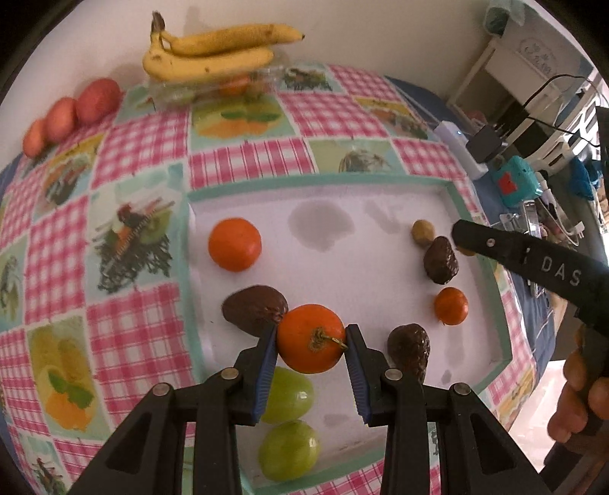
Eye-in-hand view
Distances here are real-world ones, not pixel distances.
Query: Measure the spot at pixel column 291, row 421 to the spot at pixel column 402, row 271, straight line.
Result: The distance is about 15.8 centimeters.
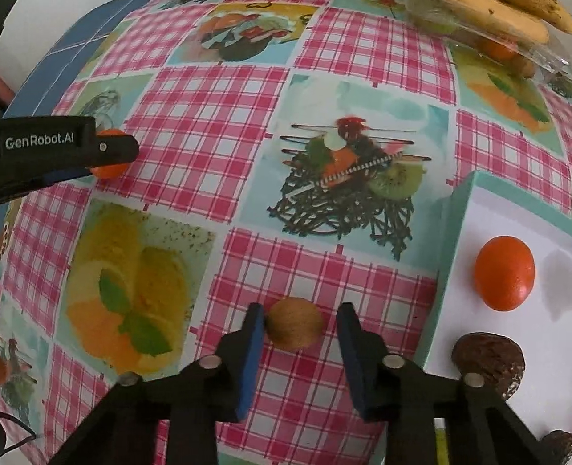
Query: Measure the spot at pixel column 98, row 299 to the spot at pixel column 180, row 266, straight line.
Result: The distance is about 7.0 centimeters.
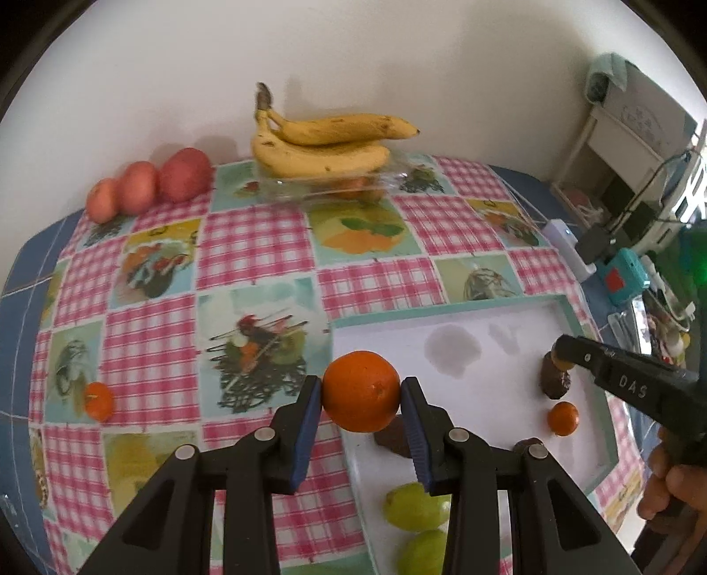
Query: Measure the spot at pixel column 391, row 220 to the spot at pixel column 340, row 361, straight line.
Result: The distance is about 24.0 centimeters.
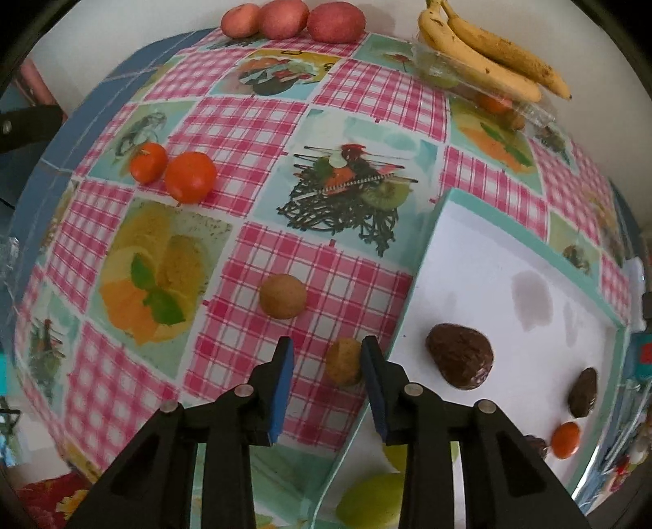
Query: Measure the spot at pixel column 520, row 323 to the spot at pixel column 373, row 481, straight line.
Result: The distance is about 15.1 centimeters.
